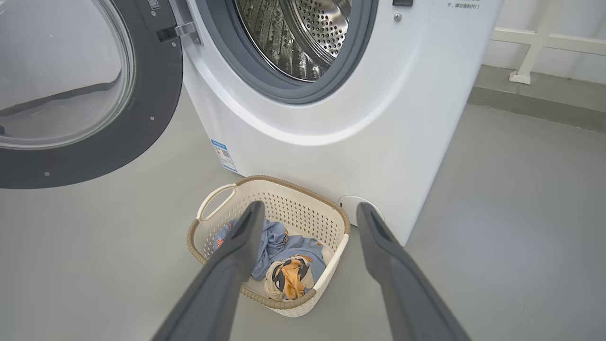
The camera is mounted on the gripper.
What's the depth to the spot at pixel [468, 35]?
About 21.6 cm
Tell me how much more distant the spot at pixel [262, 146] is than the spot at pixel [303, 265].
About 13.4 cm
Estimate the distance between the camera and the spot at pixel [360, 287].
About 45.6 cm
